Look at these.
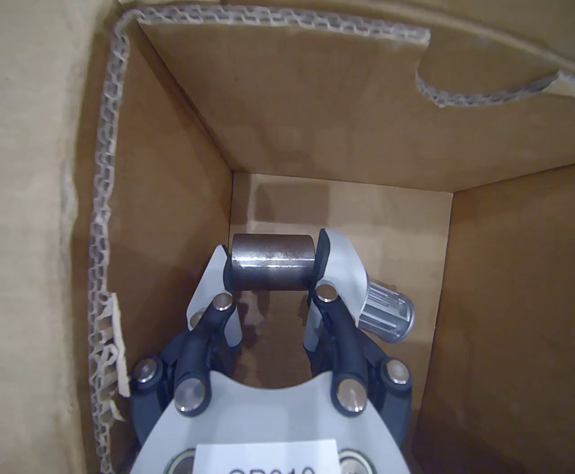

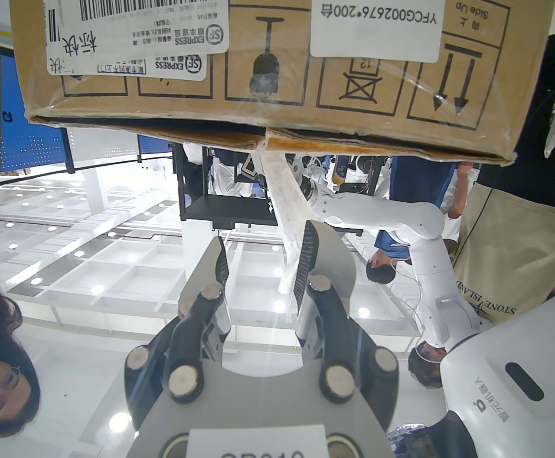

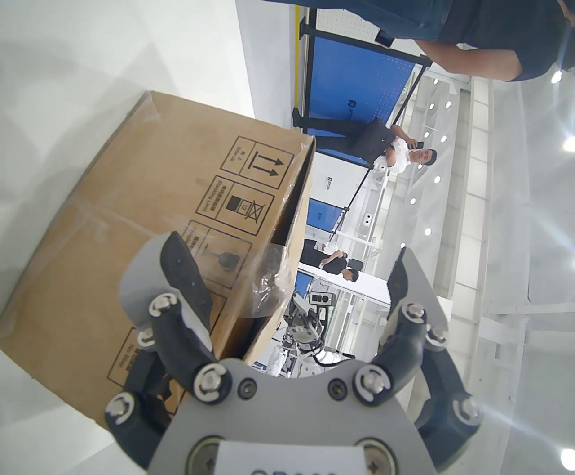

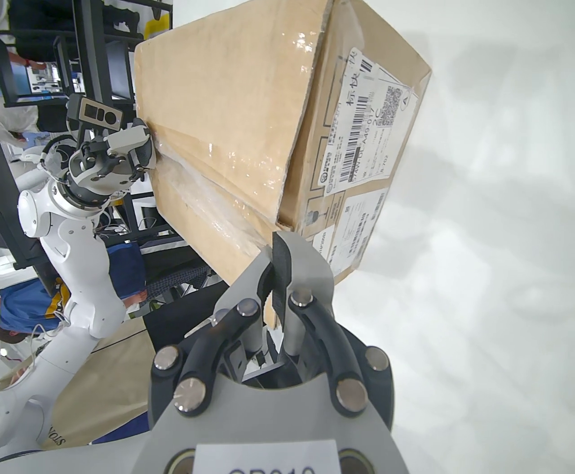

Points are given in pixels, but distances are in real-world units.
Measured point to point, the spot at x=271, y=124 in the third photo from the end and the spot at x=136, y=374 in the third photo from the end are 10.1 cm apart.
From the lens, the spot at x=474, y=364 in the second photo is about 35.7 cm away.
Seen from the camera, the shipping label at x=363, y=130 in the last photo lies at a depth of 14.8 cm.
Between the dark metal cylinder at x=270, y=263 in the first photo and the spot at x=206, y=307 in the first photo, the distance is 4.0 cm.
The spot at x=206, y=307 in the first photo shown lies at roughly 8.7 cm from the camera.
